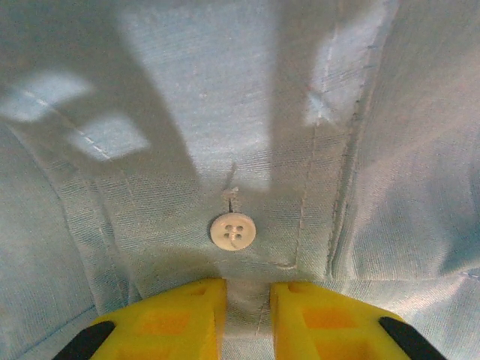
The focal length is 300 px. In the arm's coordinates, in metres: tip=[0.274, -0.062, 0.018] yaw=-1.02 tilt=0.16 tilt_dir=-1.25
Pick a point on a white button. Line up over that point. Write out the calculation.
White button: pixel (232, 230)
Going straight down, the gripper lands at: (245, 289)
Error right in the image ≈ -0.003 m
Error up in the image ≈ 0.025 m
Image right, in the arm's axes = (cos(yaw), sin(yaw)) = (cos(-1.02), sin(-1.02)) = (0.523, -0.852)
Image up, in the arm's axes = (-sin(yaw), cos(yaw)) = (0.852, 0.523)
Move = error right * image right + error up * image up = -0.003 * (0.523, -0.852) + 0.025 * (0.852, 0.523) = (0.020, 0.016) m
New position = tip + move = (0.274, -0.062) + (0.020, 0.016) = (0.294, -0.046) m
Distance to move = sqrt(0.020^2 + 0.016^2) = 0.026 m
Already lined up (within 0.02 m)? 0.026 >= 0.02, so no
